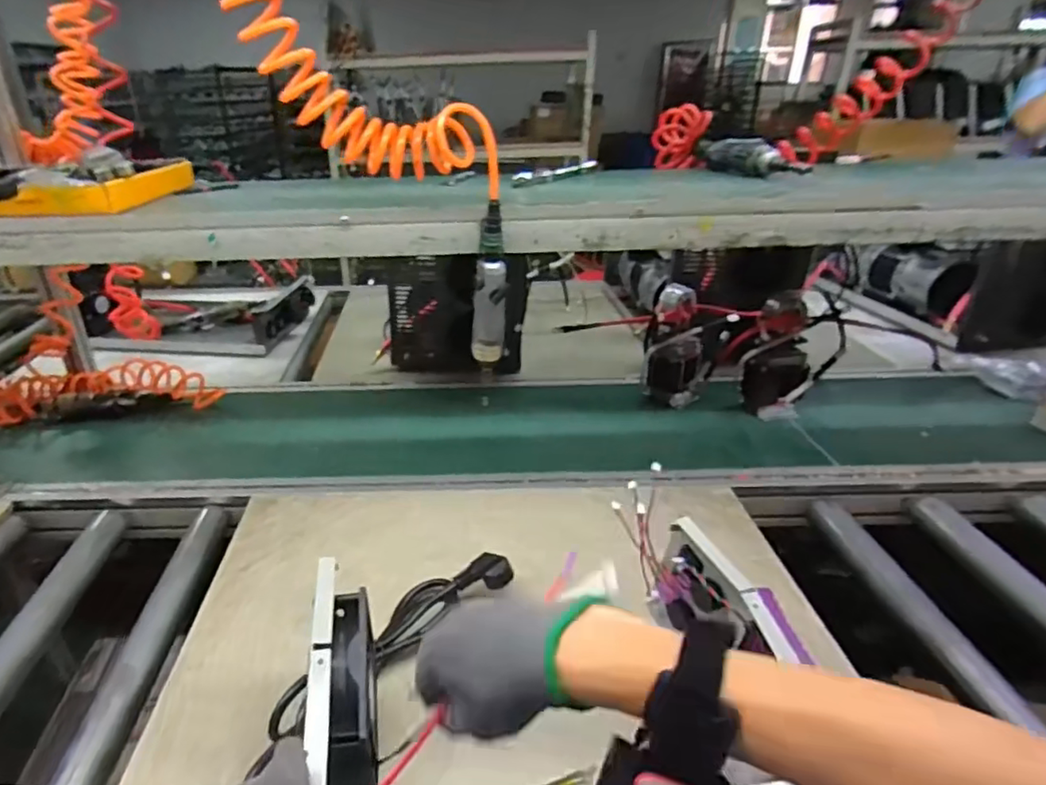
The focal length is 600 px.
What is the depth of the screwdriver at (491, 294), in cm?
78.0
